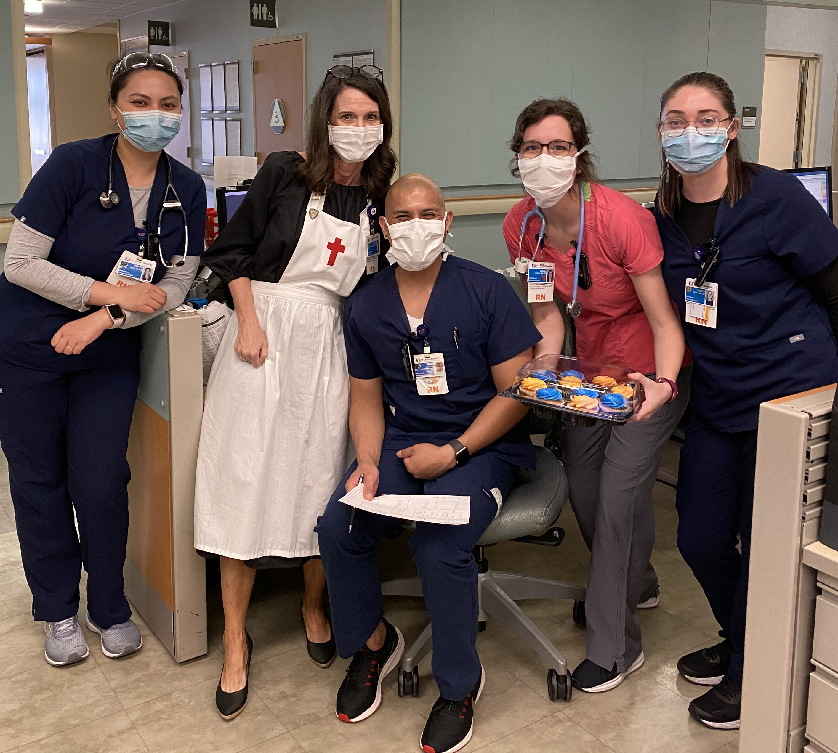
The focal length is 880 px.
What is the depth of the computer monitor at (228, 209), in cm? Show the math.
Edges: (220, 187), (220, 230)
Actual size ≈ 14.9 cm
Size in pixels = 230 - 187 = 43 px
Depth = focal length · actual size / size in pixels = 880 · 14.9 / 43 = 304.9 cm
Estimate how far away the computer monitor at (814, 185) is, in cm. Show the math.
Edges: (786, 169), (833, 219)
Actual size ≈ 28.1 cm
Size in pixels = √((833 - 786)² + (219 - 169)²) = 69 px
Depth = focal length · actual size / size in pixels = 880 · 28.1 / 69 = 358.4 cm
